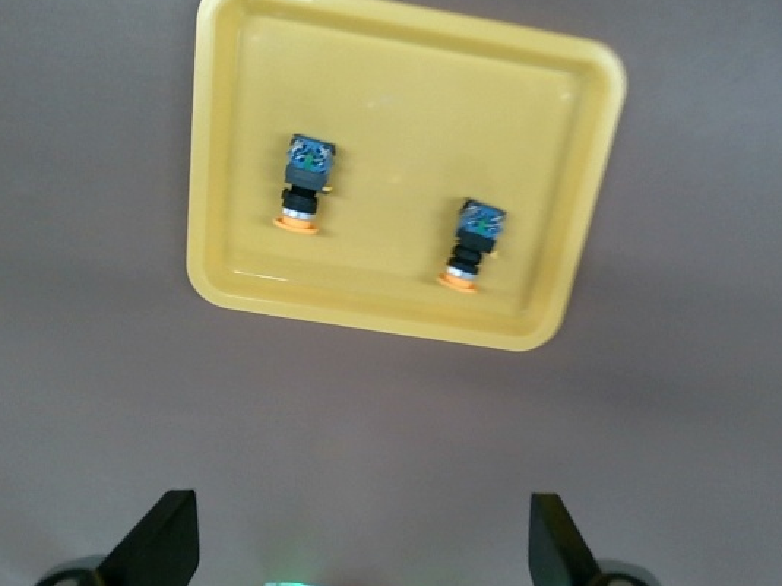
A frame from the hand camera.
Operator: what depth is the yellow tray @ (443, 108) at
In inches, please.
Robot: Looks like 18.5 in.
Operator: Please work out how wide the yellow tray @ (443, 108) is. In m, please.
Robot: Around 0.331 m across.
